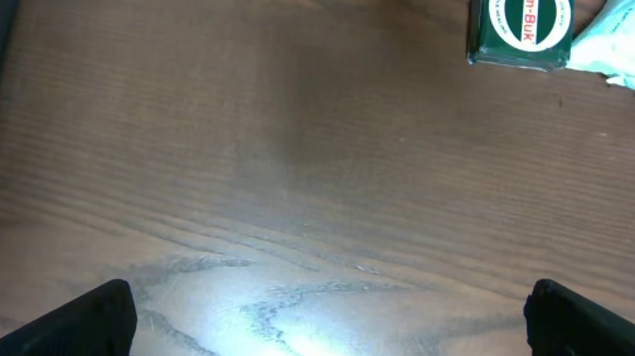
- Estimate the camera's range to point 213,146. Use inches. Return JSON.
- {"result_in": 11}
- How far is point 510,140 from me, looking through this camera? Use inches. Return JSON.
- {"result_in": 11}
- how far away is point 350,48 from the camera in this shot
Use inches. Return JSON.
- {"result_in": 11}
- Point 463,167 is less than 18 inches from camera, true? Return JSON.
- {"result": true}
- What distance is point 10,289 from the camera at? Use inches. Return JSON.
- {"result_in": 11}
